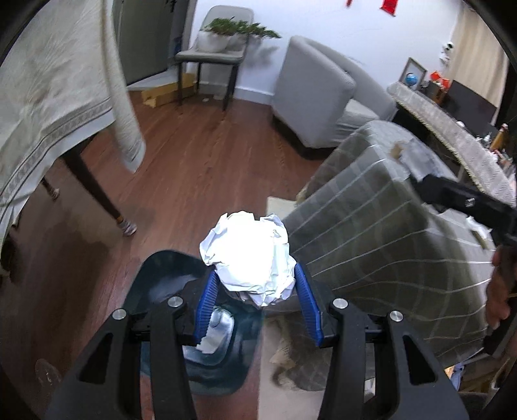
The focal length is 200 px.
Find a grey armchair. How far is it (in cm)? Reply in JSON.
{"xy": [319, 97], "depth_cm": 81.6}
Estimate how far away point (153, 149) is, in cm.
88.8
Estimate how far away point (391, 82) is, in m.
1.14
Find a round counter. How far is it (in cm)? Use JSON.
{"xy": [388, 232], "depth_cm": 17.6}
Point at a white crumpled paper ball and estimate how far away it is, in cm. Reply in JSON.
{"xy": [249, 255], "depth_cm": 10.0}
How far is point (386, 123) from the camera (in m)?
0.33
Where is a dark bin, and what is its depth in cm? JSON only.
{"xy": [168, 274], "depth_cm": 38.3}
